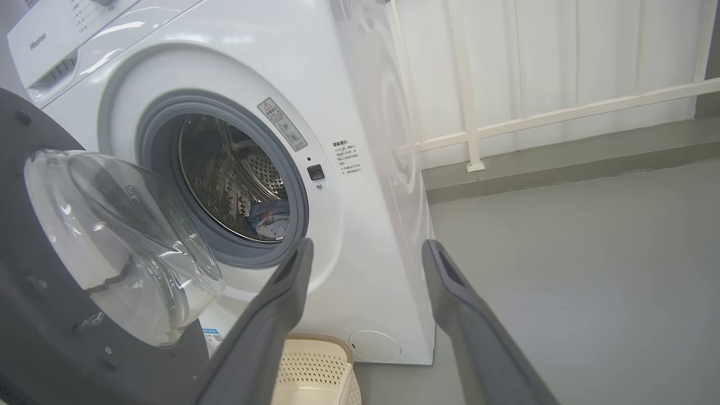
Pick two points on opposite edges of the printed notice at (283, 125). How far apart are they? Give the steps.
Physical span: about 8.3 cm
Edge pixels: (263, 101), (302, 147)
Apparent span = sqrt((302 - 263)^2 + (147 - 101)^2) = 60 px
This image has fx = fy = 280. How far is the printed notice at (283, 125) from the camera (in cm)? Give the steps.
Distance = focal length * physical span / apparent span = 280 * 8.3 / 60 = 38.7 cm
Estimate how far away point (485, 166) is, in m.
1.237
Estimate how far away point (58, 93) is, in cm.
46.6
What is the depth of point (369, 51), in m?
0.418
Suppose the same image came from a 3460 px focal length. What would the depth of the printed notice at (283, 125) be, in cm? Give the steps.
Distance = focal length * physical span / apparent span = 3460 * 8.3 / 60 = 478.6 cm
